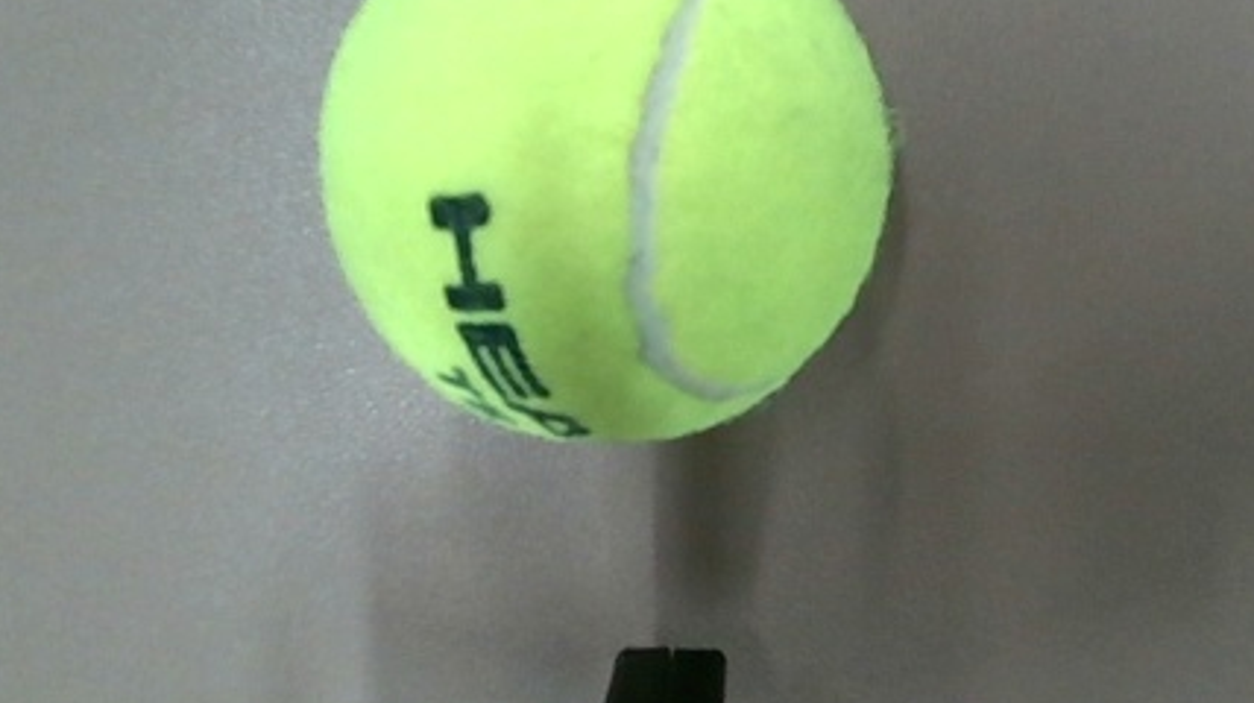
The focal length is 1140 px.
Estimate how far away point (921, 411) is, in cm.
16.8
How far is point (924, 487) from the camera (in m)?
0.168
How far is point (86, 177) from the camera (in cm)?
16.1
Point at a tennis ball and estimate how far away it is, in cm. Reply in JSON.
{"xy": [607, 142], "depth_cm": 10.8}
